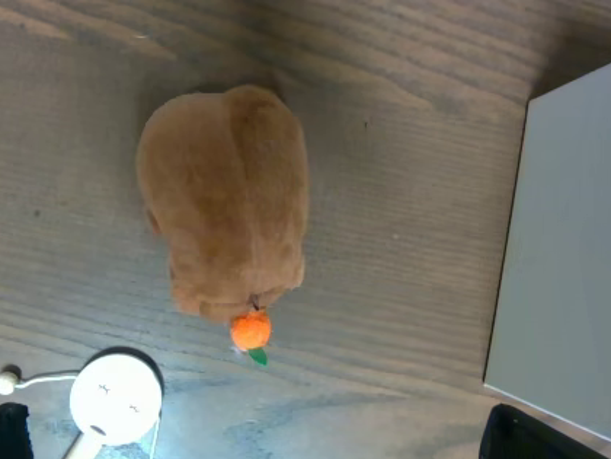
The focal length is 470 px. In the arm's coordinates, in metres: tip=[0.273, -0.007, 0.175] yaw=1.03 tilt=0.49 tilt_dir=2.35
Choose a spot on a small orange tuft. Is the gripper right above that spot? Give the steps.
Small orange tuft: at (250, 327)
Spot straight below the gripper: (205, 324)
Error right in the image ≈ 0.020 m
Error up in the image ≈ 0.005 m
Image right, in the arm's axes = (cos(yaw), sin(yaw)) = (cos(1.03), sin(1.03)) = (0.515, 0.857)
Image up, in the arm's axes = (-sin(yaw), cos(yaw)) = (-0.857, 0.515)
Move = error right × image right + error up × image up = 0.020 × (0.515, 0.857) + 0.005 × (-0.857, 0.515) = (0.006, 0.020) m
New position = tip + move = (0.273, -0.007) + (0.006, 0.020) = (0.279, 0.013) m
Distance to move = √(0.006² + 0.020²) = 0.021 m
Lined up (within 0.02 m)? 0.021 ≥ 0.02, so no
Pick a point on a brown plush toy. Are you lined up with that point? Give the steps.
Brown plush toy: at (221, 155)
Spot straight below the gripper: (205, 324)
Error right in the image ≈ 0.002 m
Error up in the image ≈ 0.080 m
Image right, in the arm's axes = (cos(yaw), sin(yaw)) = (cos(1.03), sin(1.03)) = (0.515, 0.857)
Image up, in the arm's axes = (-sin(yaw), cos(yaw)) = (-0.857, 0.515)
Move = error right × image right + error up × image up = 0.002 × (0.515, 0.857) + 0.080 × (-0.857, 0.515) = (-0.068, 0.043) m
New position = tip + move = (0.273, -0.007) + (-0.068, 0.043) = (0.205, 0.036) m
Distance to move = √((-0.068)² + 0.043²) = 0.080 m
Lined up (within 0.02 m)? 0.080 ≥ 0.02, so no
